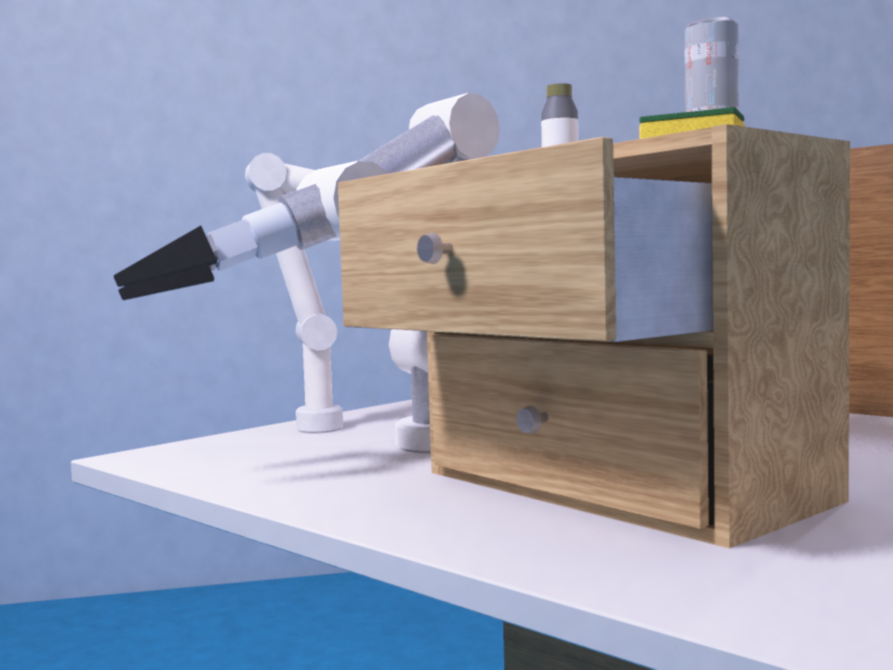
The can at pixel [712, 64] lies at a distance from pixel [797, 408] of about 35 cm.
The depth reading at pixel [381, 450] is 119 cm.
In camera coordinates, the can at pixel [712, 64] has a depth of 89 cm.
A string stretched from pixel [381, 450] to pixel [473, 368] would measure 28 cm.
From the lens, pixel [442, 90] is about 344 cm away.
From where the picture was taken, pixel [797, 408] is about 81 cm away.
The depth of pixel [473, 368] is 97 cm.
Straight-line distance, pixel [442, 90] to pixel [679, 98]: 99 cm.
